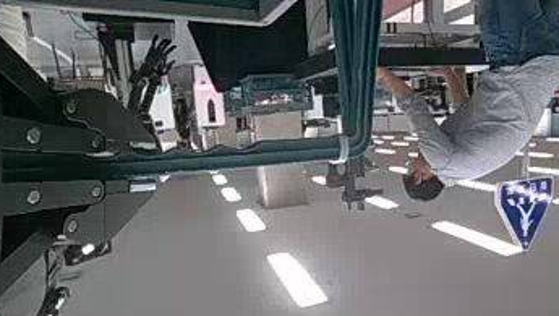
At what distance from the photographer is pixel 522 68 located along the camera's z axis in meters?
1.397

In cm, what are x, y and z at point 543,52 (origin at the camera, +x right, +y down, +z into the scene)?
(107.2, -42.9, 137.9)

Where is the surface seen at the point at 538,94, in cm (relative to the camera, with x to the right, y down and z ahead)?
(107.8, -26.4, 140.8)

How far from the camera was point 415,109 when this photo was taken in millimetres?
1600

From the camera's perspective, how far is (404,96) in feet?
5.333

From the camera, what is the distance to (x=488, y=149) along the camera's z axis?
4.889 feet

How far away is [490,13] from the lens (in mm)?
1479

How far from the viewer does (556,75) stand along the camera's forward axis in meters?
1.399

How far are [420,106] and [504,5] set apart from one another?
0.516m

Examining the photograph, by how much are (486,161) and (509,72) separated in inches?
15.24

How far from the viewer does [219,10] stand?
0.491m

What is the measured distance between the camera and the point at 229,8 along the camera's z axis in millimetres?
497

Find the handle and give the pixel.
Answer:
[355,54]
